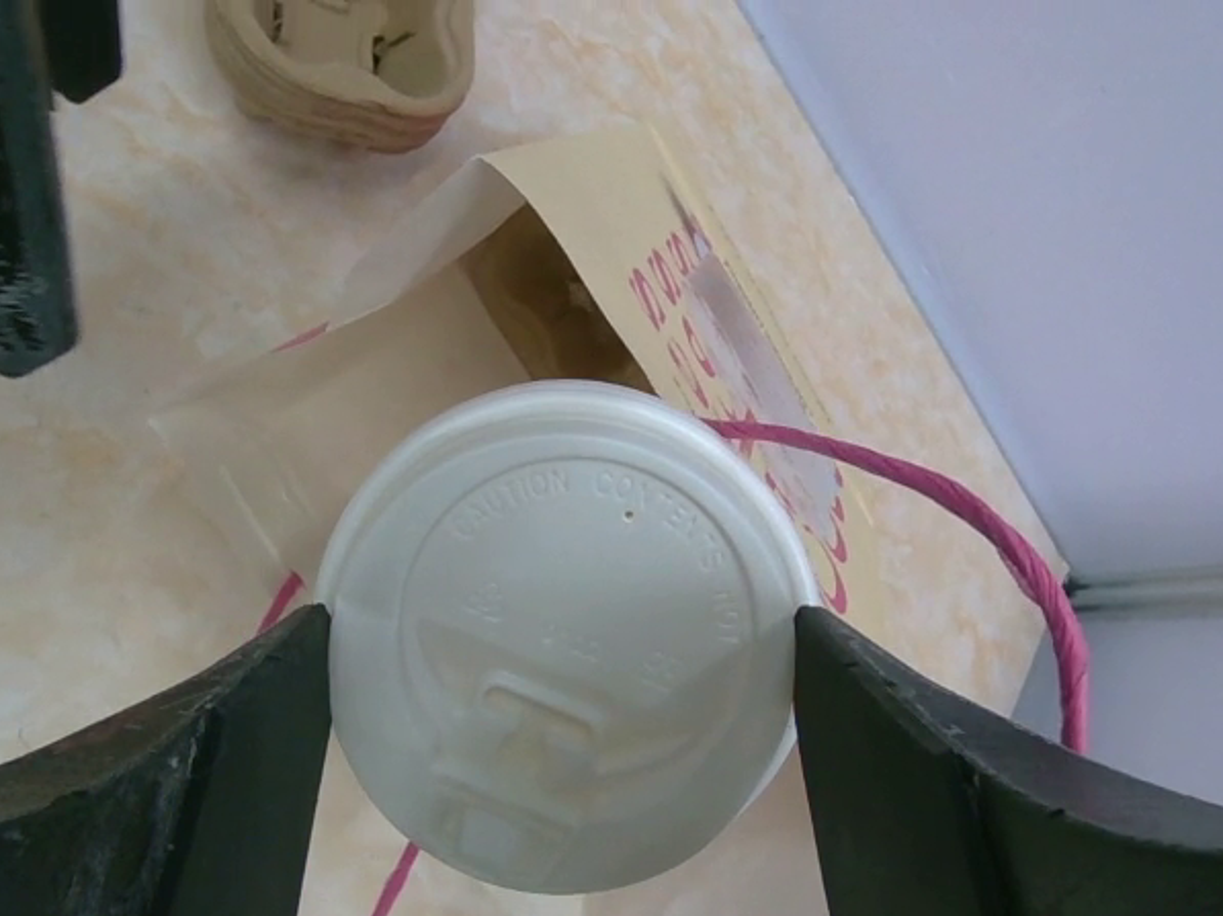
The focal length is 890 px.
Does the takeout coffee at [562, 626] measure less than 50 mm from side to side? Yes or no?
No.
